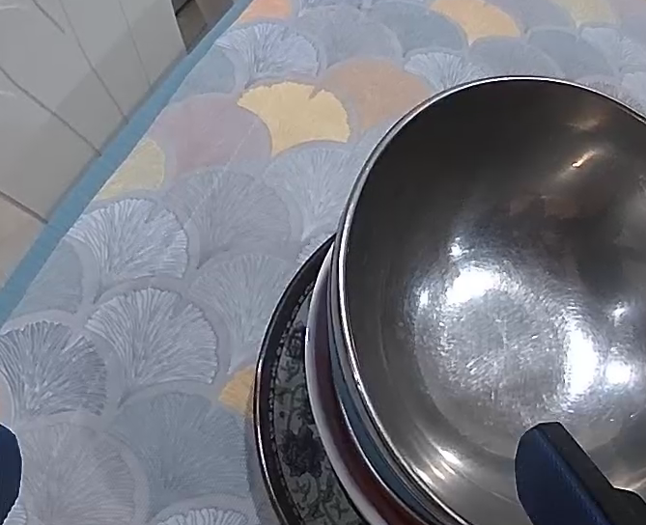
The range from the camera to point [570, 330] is 5.8in.
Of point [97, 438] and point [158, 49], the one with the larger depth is point [158, 49].
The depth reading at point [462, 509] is 4.3in.
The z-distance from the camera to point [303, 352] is 7.9in.
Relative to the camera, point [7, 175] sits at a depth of 12.7in.
